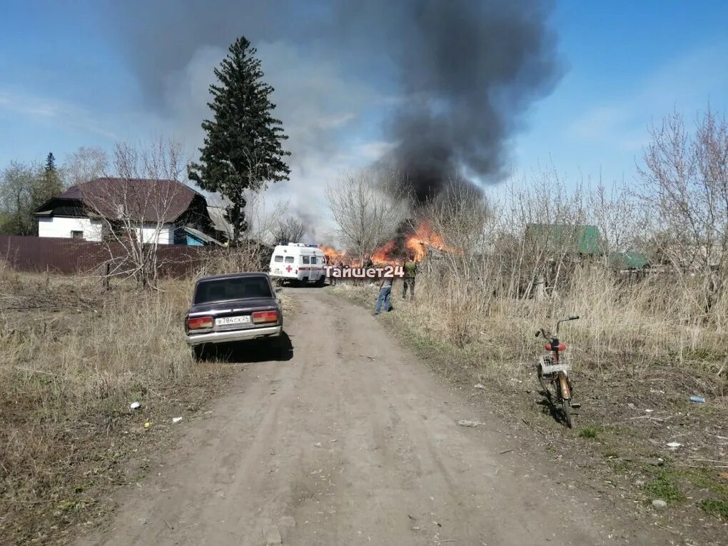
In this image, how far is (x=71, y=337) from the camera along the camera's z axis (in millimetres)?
9945

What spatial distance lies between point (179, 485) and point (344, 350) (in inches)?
242

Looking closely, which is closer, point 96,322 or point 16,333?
point 16,333

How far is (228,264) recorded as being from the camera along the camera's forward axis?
57.6ft

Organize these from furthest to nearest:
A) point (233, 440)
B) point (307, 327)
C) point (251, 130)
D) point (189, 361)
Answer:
point (251, 130) → point (307, 327) → point (189, 361) → point (233, 440)

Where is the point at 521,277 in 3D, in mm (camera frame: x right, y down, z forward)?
(4309, 117, 12711)

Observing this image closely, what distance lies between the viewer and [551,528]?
3.35 metres

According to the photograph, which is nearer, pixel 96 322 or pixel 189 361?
pixel 189 361

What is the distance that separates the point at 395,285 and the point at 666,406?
1603 cm

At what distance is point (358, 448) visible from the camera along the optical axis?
4867 millimetres

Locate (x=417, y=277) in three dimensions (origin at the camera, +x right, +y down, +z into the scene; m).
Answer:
(1.96, 0.16, 16.86)

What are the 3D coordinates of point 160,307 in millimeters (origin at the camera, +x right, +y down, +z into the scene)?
(-5266, 907, 12039)

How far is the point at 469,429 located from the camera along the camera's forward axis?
5.49 m

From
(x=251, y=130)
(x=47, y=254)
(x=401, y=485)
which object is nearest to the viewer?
(x=401, y=485)

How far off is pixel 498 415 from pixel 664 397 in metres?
2.34

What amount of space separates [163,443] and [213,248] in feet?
57.7

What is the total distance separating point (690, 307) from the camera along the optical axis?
31.9ft

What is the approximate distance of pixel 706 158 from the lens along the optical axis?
10797 mm

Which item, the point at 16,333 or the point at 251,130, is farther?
the point at 251,130

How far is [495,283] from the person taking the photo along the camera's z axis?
12.5 meters

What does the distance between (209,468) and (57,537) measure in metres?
1.34

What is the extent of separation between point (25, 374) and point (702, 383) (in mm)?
9850

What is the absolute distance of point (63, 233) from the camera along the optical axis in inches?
1321
